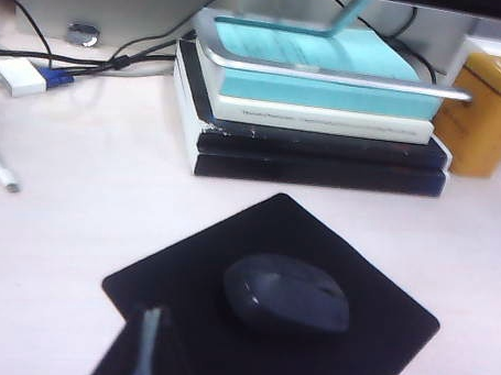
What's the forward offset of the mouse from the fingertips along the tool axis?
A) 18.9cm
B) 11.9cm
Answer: A
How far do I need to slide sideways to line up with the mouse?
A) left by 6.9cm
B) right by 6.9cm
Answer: B
